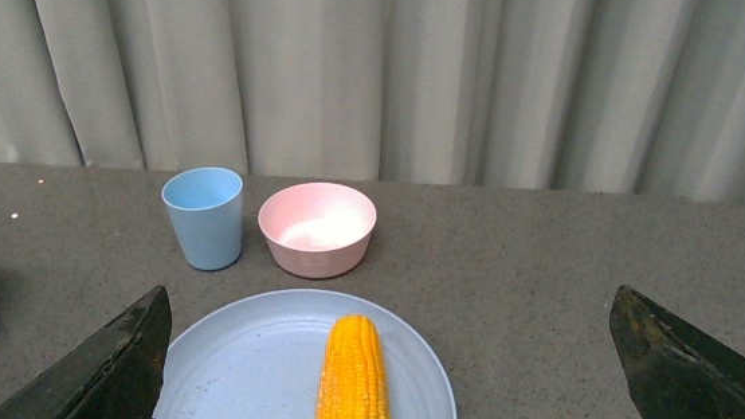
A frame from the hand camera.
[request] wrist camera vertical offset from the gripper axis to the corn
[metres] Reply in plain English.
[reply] Nudge it 0.232 metres down.
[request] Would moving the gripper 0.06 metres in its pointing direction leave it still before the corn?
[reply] Yes
